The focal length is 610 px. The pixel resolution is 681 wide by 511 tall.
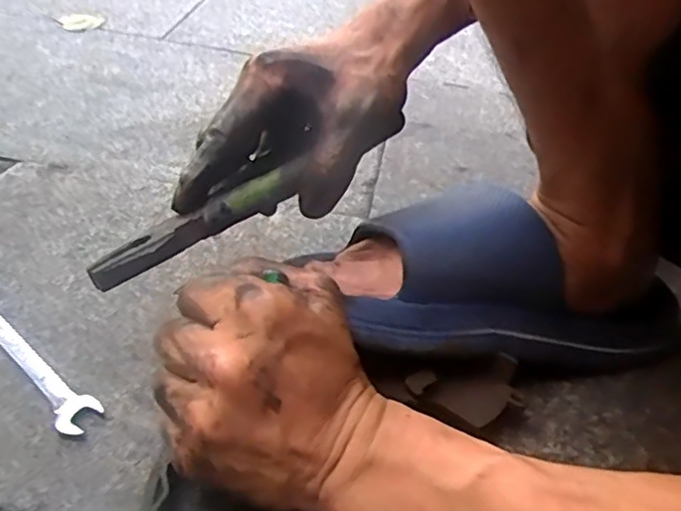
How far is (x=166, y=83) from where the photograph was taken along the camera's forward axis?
26.23 inches

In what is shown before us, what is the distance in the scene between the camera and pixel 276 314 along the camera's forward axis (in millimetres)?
240

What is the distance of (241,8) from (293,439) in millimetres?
760

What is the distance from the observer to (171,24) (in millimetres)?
792

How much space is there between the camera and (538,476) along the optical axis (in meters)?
0.230

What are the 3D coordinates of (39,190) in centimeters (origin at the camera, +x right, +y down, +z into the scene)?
(-24.0, -5.2, 48.8)

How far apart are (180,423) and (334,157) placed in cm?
15.1

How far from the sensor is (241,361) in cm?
23.3

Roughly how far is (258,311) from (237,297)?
0.53 inches

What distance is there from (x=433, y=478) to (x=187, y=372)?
0.106 meters

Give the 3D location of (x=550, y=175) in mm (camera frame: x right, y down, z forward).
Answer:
(118, -45, 345)

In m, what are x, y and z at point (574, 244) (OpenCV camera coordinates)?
(0.132, -0.006, 0.348)

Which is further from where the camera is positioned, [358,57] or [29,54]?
[29,54]

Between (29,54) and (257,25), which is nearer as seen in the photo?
(29,54)

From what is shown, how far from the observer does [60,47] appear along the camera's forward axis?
2.368 ft

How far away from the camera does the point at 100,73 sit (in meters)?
0.673

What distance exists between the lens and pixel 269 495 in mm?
254

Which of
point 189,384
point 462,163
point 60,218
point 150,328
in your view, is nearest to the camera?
point 189,384

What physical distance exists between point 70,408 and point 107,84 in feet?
1.403

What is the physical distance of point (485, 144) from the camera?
63.3 centimetres

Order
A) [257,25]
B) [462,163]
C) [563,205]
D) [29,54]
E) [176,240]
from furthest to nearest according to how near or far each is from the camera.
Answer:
[257,25] > [29,54] > [462,163] > [563,205] > [176,240]

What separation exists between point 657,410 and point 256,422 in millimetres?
277

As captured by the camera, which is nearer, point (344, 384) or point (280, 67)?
point (344, 384)
